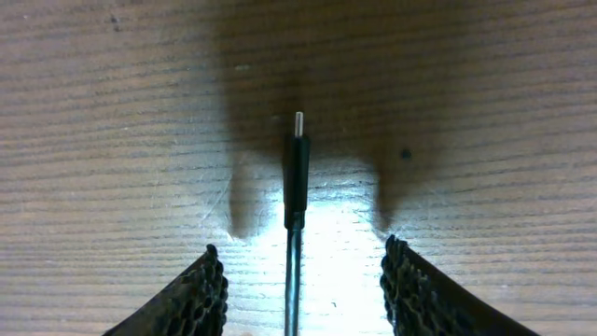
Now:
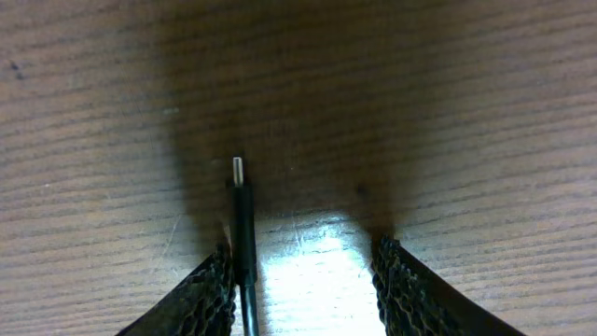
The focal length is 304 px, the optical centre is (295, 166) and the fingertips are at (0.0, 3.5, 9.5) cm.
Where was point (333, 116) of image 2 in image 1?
[388, 82]
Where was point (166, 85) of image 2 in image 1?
[241, 44]
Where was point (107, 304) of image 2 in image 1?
[162, 243]
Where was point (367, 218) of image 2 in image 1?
[407, 183]
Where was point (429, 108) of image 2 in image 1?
[478, 81]
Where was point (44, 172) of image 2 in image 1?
[125, 116]
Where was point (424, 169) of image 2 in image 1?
[466, 140]
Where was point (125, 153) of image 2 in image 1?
[197, 104]
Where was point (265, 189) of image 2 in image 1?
[317, 146]
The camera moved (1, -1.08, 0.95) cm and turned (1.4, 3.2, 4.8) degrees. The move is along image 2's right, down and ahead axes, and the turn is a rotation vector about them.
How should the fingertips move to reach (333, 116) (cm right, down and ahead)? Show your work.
Same point in image 1: (388, 82)
Lens distortion: small
Corrected for the turn = (388, 82) rotated by (-1.4, -3.2, -4.8) degrees = (362, 84)
Parallax in y = 84 - 116 = -32 px
Pixels from centre = 84 - 166 = -82 px
Depth = (focal length * move down - pixels from centre * move ahead) / parallax = (304 * (-1.08) - (-82) * 0.95) / (-32) = (-328.32 - (-77.9)) / (-32) = -250.42 / (-32) = 7.8 cm
Right of the camera = (x - centre x) * depth / focal length = (333 - 295) * 7.8 / 304 = 1.0 cm
Down from the camera = (y - centre y) * depth / focal length = (116 - 166) * 7.8 / 304 = -1.3 cm
From the fingertips = (right, down, depth) - fingertips = (1.0, -1.3, 7.8) - (0.0, 3.5, 9.5) = (1.0, -4.8, -1.7) cm
Between the fingers? no
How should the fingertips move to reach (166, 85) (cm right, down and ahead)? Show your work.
Same point in image 1: (241, 44)
Lens distortion: small
Corrected for the turn = (241, 44) rotated by (-1.4, -3.2, -4.8) degrees = (214, 57)
Parallax in x = 214 - 166 = 48 px
Pixels from centre = 214 - 295 = -81 px
Depth = (focal length * move right - pixels from centre * move ahead) / parallax = (304 * 1 - (-81) * 0.95) / 48 = (304 - (-76.95)) / 48 = 380.95 / 48 = 7.9 cm
Right of the camera = (x - centre x) * depth / focal length = (166 - 295) * 7.9 / 304 = -3.4 cm
Down from the camera = (y - centre y) * depth / focal length = (85 - 166) * 7.9 / 304 = -2.1 cm
From the fingertips = (right, down, depth) - fingertips = (-3.4, -2.1, 7.9) - (0.0, 3.5, 9.5) = (-3.4, -5.6, -1.6) cm
Between the fingers? no
